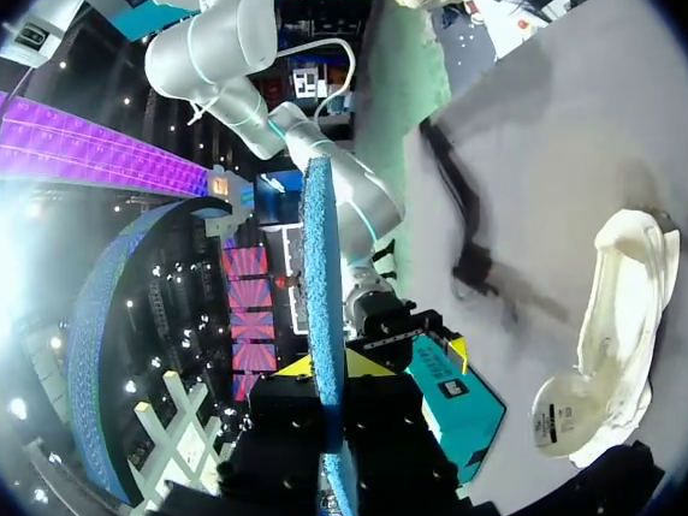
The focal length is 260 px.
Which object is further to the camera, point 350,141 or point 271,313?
point 271,313

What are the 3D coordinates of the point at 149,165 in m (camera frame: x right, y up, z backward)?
(-3.696, 1.755, -3.558)

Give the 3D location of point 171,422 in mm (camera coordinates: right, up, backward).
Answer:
(-3657, -3469, -3586)

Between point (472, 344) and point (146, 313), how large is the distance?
17.900 feet

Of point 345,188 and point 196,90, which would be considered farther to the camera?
point 345,188

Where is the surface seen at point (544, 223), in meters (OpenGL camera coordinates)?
(0.288, 0.050, -0.281)

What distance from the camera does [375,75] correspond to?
3.34 metres

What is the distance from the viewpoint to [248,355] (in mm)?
6645

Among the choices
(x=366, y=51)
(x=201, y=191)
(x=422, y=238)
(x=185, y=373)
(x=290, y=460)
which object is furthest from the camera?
(x=201, y=191)

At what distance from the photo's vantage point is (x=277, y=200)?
20.777 feet

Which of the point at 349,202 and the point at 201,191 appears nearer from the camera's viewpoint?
the point at 349,202

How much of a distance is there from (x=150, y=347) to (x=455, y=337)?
565.0 cm

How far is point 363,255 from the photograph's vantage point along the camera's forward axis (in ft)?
1.42

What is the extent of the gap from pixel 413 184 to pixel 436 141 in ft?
0.73

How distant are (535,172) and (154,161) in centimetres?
549.0

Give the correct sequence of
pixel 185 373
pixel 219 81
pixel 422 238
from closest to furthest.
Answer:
pixel 219 81 < pixel 422 238 < pixel 185 373

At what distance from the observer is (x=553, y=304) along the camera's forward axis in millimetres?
267

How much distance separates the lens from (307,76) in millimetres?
4662

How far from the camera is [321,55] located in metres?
3.95

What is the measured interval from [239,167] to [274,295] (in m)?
3.54

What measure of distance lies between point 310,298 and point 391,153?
3587 millimetres

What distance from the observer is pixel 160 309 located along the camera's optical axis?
4301 millimetres

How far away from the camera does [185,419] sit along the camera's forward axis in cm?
384.1
